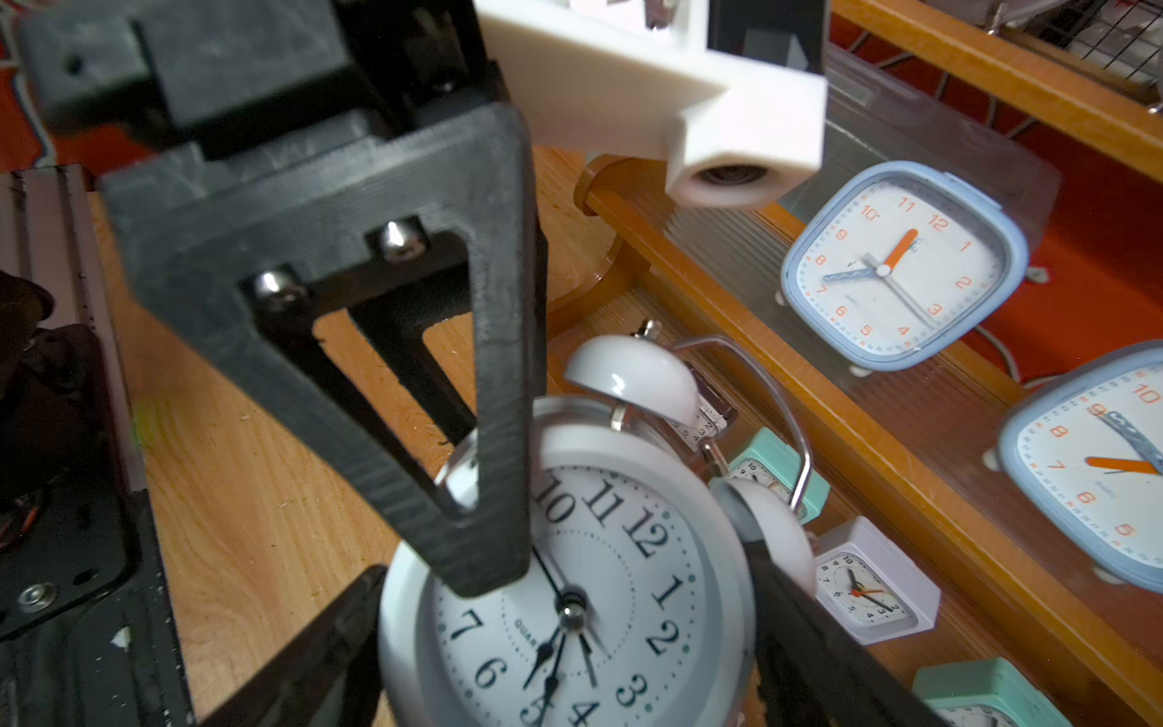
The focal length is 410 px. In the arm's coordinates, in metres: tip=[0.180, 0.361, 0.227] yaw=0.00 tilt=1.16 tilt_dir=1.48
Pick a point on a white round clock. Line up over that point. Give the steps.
White round clock: at (619, 637)
Spot straight below the gripper: (571, 586)
Gap right in the image ≈ 0.009 m
Gap up in the image ≈ -0.010 m
Image right, in the arm's axes = (cos(yaw), sin(yaw)) = (cos(0.00), sin(0.00)) = (1.000, 0.000)
Image up, in the arm's axes = (-sin(yaw), cos(yaw)) = (0.000, 1.000)
Move = gap right × image right + gap up × image up = 0.009 × (1.000, 0.000) + (-0.010) × (0.000, 1.000) = (0.009, -0.010) m
Target = tip + move = (0.180, 0.361) + (0.009, -0.010) = (0.189, 0.351) m
Length of the move = √(0.009² + (-0.010)²) = 0.013 m
Already lined up (within 0.02 m)? 0.013 < 0.02, so yes
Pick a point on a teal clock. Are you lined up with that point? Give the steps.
Teal clock: at (975, 692)
Spot straight below the gripper: (571, 586)
Gap right in the image ≈ 0.276 m
Gap up in the image ≈ -0.012 m
Image right, in the arm's axes = (cos(yaw), sin(yaw)) = (cos(0.00), sin(0.00)) = (1.000, 0.000)
Image up, in the arm's axes = (-sin(yaw), cos(yaw)) = (0.000, 1.000)
Move = gap right × image right + gap up × image up = 0.276 × (1.000, 0.000) + (-0.012) × (0.000, 1.000) = (0.276, -0.012) m
Target = tip + move = (0.180, 0.361) + (0.276, -0.012) = (0.456, 0.349) m
Length of the move = √(0.276² + (-0.012)²) = 0.276 m
Lined up (within 0.02 m)? 0.276 ≥ 0.02, so no
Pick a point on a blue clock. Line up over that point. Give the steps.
Blue clock: at (906, 261)
Spot straight below the gripper: (571, 586)
Gap right in the image ≈ 0.181 m
Gap up in the image ≈ 0.153 m
Image right, in the arm's axes = (cos(yaw), sin(yaw)) = (cos(0.00), sin(0.00)) = (1.000, 0.000)
Image up, in the arm's axes = (-sin(yaw), cos(yaw)) = (0.000, 1.000)
Move = gap right × image right + gap up × image up = 0.181 × (1.000, 0.000) + 0.153 × (0.000, 1.000) = (0.181, 0.153) m
Target = tip + move = (0.180, 0.361) + (0.181, 0.153) = (0.361, 0.514) m
Length of the move = √(0.181² + 0.153²) = 0.237 m
Already lined up (within 0.02 m)? 0.237 ≥ 0.02, so no
